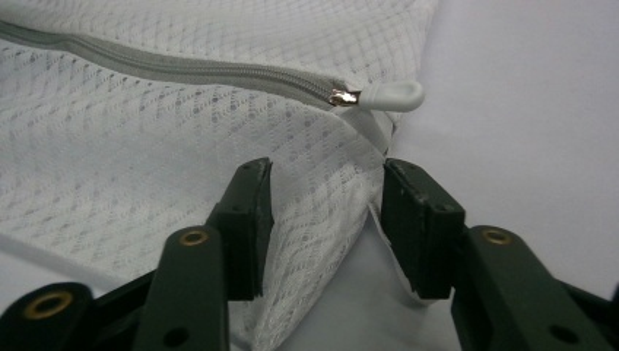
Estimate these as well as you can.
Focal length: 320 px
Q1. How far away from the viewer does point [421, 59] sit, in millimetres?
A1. It's 154 mm away.

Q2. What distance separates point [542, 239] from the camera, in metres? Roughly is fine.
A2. Its depth is about 0.11 m.

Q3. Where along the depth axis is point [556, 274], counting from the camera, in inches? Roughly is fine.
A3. Somewhere near 4 in.

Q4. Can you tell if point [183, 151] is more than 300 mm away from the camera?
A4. no

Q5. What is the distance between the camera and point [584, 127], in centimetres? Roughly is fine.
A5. Looks like 13 cm.

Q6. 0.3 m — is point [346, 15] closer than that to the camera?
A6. yes

